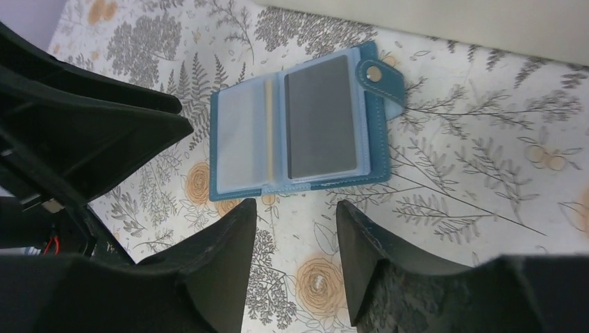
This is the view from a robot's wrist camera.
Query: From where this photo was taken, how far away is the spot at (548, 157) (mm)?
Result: 160
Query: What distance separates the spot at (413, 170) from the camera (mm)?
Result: 192
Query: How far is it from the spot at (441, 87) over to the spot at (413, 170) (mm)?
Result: 56
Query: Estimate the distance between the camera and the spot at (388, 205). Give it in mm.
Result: 197
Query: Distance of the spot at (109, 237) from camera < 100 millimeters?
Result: no
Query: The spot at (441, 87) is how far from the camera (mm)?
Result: 191
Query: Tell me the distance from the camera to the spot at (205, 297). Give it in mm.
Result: 70
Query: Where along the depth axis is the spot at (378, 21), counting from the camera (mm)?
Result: 215
